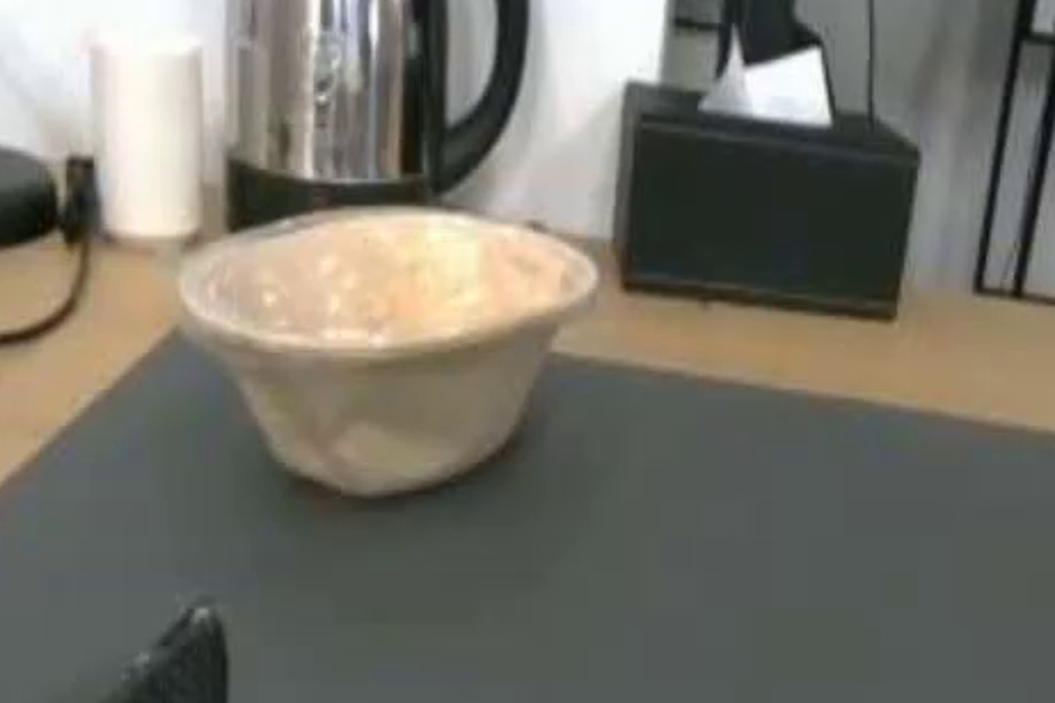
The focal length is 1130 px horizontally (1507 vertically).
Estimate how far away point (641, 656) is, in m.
0.41
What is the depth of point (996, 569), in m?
0.51
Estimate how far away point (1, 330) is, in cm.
57.8
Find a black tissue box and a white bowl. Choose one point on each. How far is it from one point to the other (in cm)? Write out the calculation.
Black tissue box: pixel (783, 214), depth ≈ 77.2 cm
White bowl: pixel (401, 381), depth ≈ 44.6 cm
Difference in the image plane ≈ 23.7 cm
Depth difference = 77.2 - 44.6 = 32.6 cm
Distance = √(difference in the image plane² + depth difference²) = √(23.7² + 32.6²) = 40.3 cm
